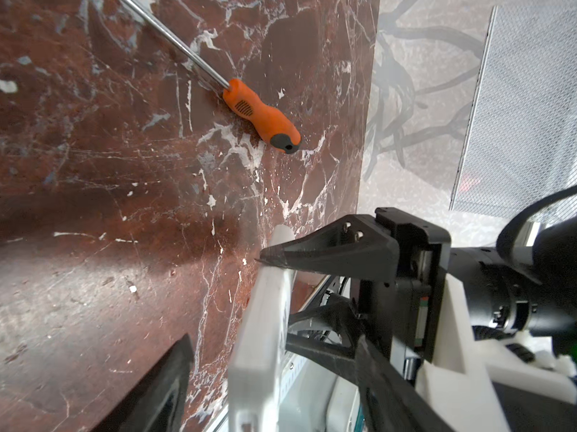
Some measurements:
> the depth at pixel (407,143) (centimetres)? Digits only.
65
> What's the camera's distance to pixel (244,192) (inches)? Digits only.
9
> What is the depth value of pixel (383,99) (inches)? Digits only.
25
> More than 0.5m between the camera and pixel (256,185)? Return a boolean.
False
